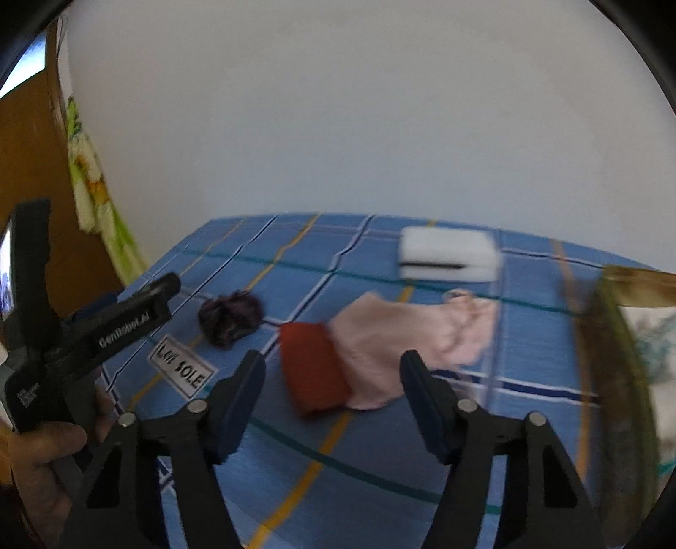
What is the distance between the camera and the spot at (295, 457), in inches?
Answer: Roughly 5.3 in.
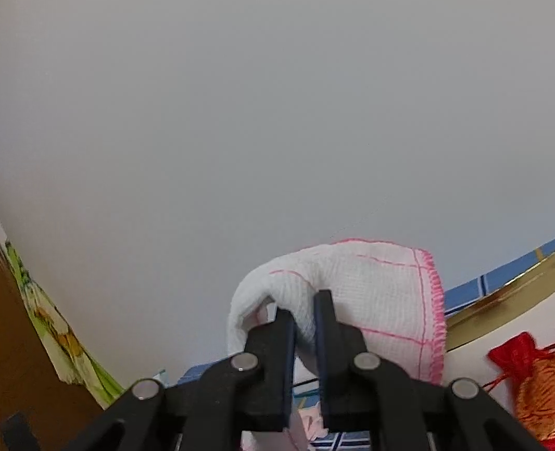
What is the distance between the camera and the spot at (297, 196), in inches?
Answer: Roughly 15.3 in.
